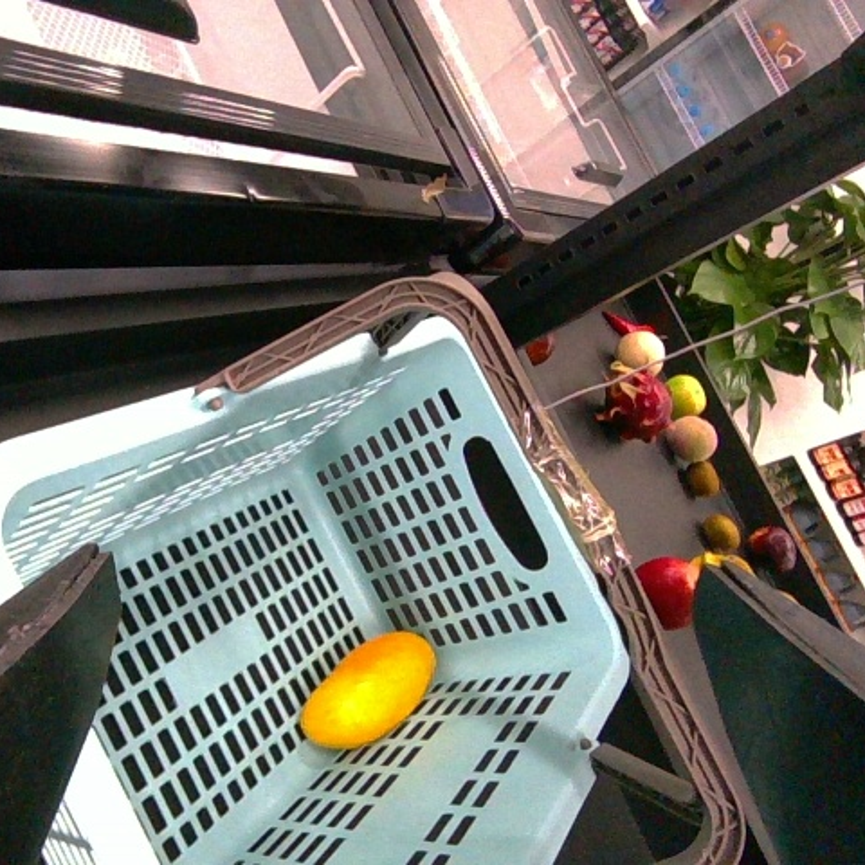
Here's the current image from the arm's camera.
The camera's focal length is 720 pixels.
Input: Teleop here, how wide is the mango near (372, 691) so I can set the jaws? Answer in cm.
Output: Approximately 6.3 cm.
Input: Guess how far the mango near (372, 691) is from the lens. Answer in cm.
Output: Approximately 51.9 cm.
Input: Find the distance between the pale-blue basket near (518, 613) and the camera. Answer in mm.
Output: Approximately 548 mm.
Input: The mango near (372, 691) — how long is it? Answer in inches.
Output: Approximately 4.6 in.
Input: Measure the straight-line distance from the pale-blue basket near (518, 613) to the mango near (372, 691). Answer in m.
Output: Approximately 0.126 m.
